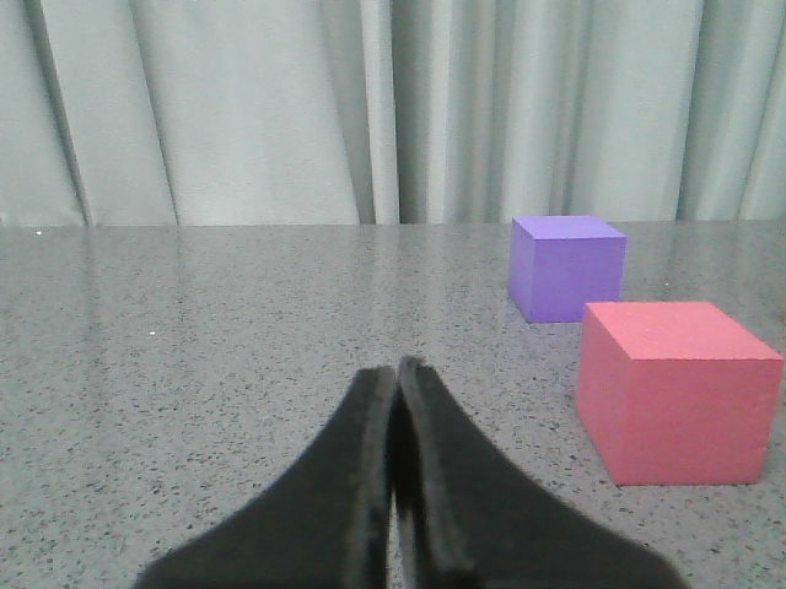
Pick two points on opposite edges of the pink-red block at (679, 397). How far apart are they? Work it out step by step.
Real size ~ 8.1 cm
Endpoints: (679, 302), (679, 484)
Size in the image = 484 - 302 = 182 px
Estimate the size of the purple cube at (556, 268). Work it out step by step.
Real size ~ 7.9 cm
Endpoints: (510, 268), (623, 268)
Size in the image = 623 - 510 = 113 px
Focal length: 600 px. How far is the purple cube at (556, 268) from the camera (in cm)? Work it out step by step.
Depth = focal length * real size / size in the image = 600 * 7.9 / 113 = 41.9 cm
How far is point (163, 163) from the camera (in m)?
0.637
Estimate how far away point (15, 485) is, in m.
0.255
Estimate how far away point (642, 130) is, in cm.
64.6
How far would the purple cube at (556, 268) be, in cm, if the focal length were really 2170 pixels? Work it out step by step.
Depth = focal length * real size / size in the image = 2170 * 7.9 / 113 = 151.7 cm
